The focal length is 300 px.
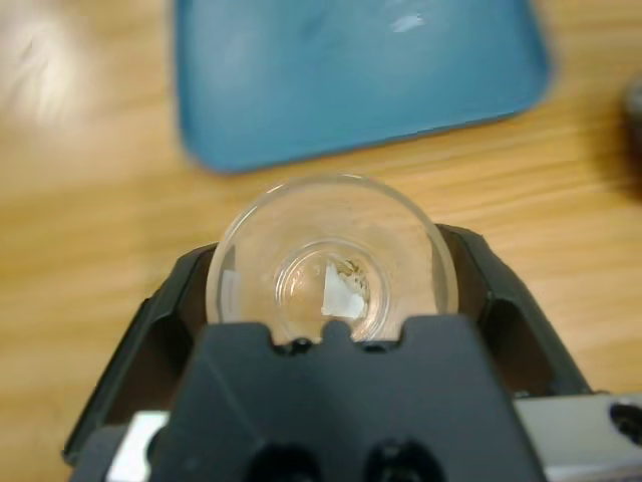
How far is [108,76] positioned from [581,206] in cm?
32.2

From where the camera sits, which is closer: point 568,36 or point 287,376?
point 287,376

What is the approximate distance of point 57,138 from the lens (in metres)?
0.20

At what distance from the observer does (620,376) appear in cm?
16.1

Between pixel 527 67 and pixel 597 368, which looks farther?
pixel 527 67

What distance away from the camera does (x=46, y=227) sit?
7.53 inches

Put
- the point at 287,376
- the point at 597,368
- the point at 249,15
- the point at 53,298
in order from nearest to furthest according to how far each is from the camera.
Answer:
the point at 287,376, the point at 597,368, the point at 53,298, the point at 249,15

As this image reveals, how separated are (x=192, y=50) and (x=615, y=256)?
0.30 metres

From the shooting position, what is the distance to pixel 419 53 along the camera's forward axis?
0.637 ft

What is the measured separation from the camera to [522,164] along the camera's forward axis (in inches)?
7.20

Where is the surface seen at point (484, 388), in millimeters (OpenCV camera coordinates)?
(24, 20, 46)

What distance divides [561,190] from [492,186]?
0.04 metres

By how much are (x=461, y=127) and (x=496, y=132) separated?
22mm

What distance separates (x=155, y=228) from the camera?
7.38 inches

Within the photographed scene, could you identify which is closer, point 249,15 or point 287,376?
point 287,376

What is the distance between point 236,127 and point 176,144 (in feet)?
0.14

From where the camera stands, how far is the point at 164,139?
0.20 m

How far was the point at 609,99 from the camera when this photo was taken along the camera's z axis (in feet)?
0.61

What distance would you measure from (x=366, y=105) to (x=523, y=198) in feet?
0.37

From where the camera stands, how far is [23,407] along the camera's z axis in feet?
0.57

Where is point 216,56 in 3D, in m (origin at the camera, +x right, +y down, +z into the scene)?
(-0.076, -0.138, 0.201)

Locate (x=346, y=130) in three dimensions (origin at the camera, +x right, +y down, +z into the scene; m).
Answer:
(0.012, -0.083, 0.189)

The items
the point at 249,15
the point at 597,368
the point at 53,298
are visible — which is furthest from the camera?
the point at 249,15
